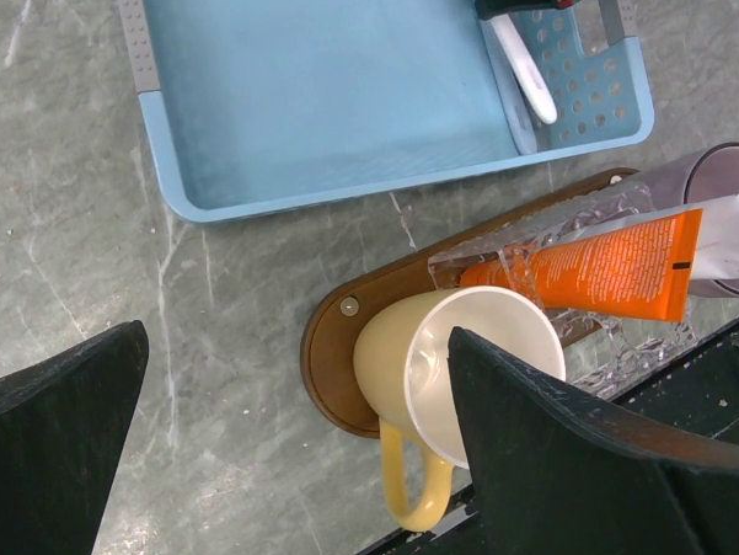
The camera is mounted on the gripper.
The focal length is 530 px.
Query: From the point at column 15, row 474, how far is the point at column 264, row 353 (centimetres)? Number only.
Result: 25.2
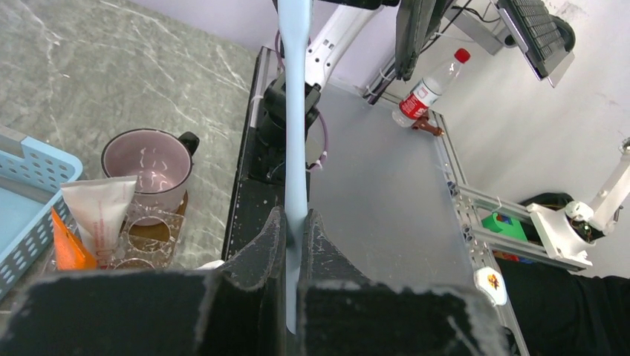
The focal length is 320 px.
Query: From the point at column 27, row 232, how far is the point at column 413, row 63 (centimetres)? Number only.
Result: 35.6
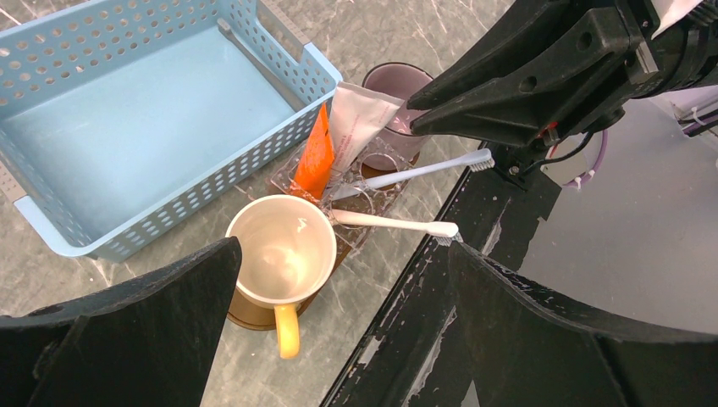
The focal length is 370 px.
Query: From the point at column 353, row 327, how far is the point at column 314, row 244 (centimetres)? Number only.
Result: 12.6
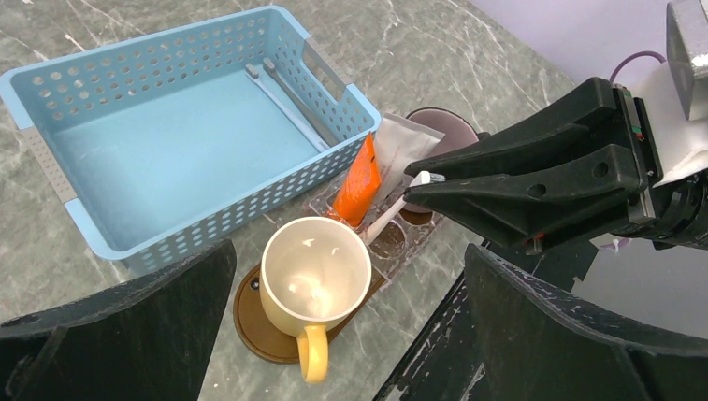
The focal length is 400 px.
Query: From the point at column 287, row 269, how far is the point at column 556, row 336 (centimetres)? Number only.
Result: 29.7
